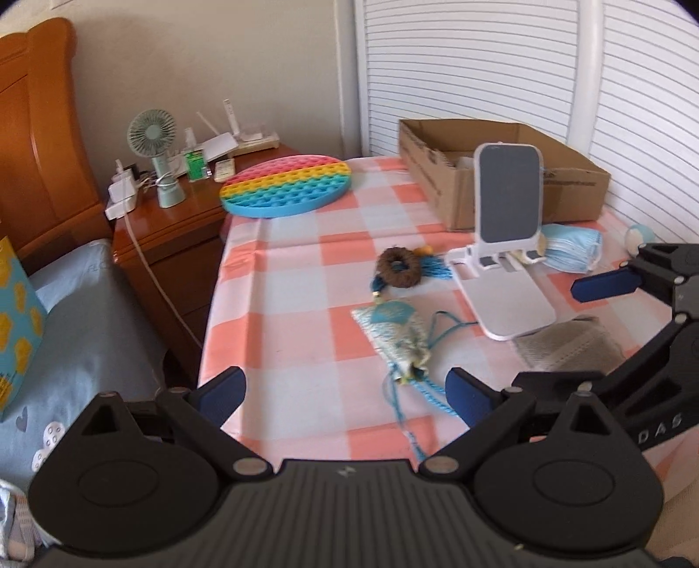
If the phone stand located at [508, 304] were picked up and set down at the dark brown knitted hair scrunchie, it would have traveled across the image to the left.
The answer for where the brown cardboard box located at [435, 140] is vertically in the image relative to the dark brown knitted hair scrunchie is up.
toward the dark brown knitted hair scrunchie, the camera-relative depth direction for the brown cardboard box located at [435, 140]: closer
